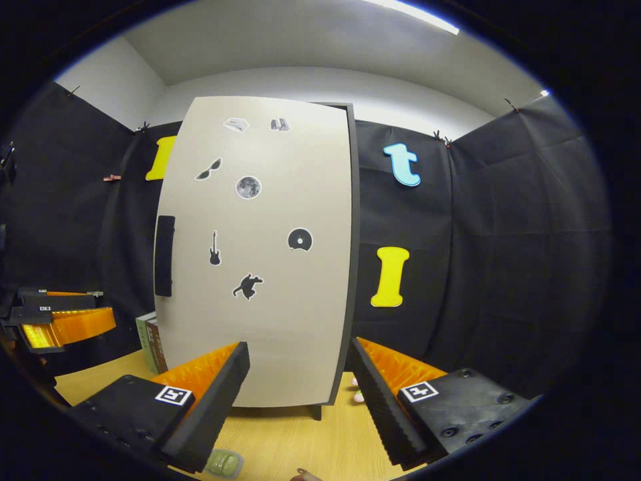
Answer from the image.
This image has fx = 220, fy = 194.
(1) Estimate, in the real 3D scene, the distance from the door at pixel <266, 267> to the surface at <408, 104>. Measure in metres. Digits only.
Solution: 1.333
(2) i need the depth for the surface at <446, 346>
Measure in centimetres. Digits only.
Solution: 71.9
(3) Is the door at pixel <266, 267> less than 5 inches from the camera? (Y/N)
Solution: N
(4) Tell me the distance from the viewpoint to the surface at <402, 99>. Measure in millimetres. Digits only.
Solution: 970
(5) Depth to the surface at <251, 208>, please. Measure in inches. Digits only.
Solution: 11.2
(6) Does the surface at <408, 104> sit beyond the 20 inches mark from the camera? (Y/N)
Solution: Y
